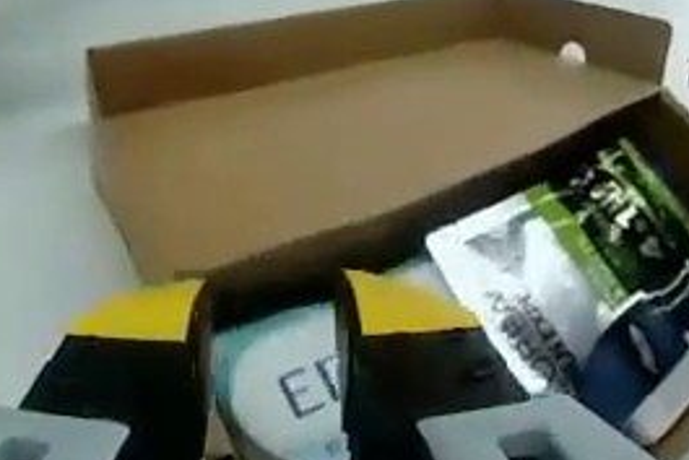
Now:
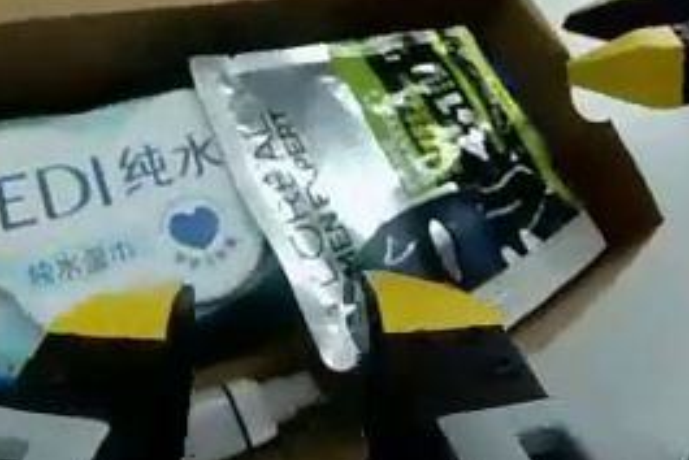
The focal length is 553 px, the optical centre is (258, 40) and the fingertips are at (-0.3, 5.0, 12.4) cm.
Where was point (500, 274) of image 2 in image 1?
[684, 357]
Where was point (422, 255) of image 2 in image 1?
[625, 356]
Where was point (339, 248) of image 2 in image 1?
[567, 370]
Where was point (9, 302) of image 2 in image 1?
out of view
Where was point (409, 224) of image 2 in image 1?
[614, 334]
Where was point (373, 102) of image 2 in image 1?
[569, 234]
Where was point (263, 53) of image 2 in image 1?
[479, 214]
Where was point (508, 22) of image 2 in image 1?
[662, 126]
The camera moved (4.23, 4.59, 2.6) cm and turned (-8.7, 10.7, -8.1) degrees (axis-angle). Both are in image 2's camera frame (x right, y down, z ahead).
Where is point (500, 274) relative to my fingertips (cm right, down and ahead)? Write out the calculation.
In image 1: (684, 357)
Lens distortion: too large to triangulate
Depth: about 18.6 cm
Right of the camera: about 9.4 cm
Down from the camera: about 9.1 cm
Offset = (right, down, depth) - fingertips = (9.4, 9.1, 18.6) - (-0.3, 5.0, 12.4) = (9.7, 4.1, 6.2) cm
Would closing now pinch that exact spot? no
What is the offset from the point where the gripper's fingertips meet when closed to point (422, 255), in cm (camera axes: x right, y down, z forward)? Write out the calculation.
In image 1: (625, 356)
Lens distortion: too large to triangulate
Depth: about 18.0 cm
Right of the camera: about 5.8 cm
Down from the camera: about 7.7 cm
Offset = (right, down, depth) - fingertips = (5.8, 7.7, 18.0) - (-0.3, 5.0, 12.4) = (6.1, 2.7, 5.6) cm
Would closing now pinch that exact spot? no
